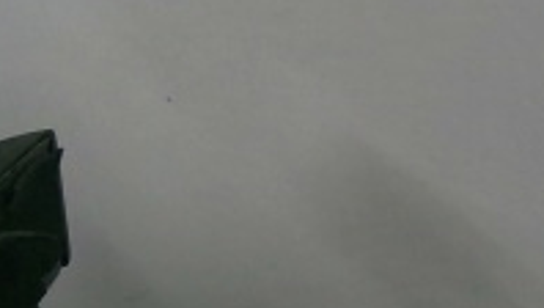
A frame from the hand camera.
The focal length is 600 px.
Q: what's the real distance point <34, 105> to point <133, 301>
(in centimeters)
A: 6.0 centimetres.
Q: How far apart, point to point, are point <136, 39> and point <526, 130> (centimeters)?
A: 10.8 centimetres.
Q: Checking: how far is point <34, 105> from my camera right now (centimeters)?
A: 16.5 centimetres.
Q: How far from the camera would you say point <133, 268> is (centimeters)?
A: 15.7 centimetres.
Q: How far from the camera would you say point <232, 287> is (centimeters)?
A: 15.4 centimetres.
